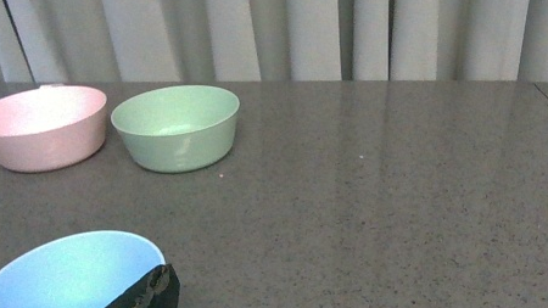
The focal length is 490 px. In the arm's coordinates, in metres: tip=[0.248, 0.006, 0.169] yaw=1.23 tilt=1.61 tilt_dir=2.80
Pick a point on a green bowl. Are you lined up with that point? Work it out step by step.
Green bowl: pixel (158, 140)
Going straight down, the gripper lands: below the image
Error right in the image ~ -0.151 m
Error up in the image ~ 0.297 m
Image right, in the arm's axes = (cos(yaw), sin(yaw)) = (cos(1.23), sin(1.23)) = (0.334, 0.942)
Image up, in the arm's axes = (-sin(yaw), cos(yaw)) = (-0.942, 0.334)
Move = error right * image right + error up * image up = -0.151 * (0.334, 0.942) + 0.297 * (-0.942, 0.334) = (-0.330, -0.043) m
New position = tip + move = (0.248, 0.006) + (-0.330, -0.043) = (-0.082, -0.037) m
Distance to move = sqrt((-0.330)**2 + (-0.043)**2) = 0.333 m
Lined up (within 0.02 m)? 0.333 >= 0.02, so no
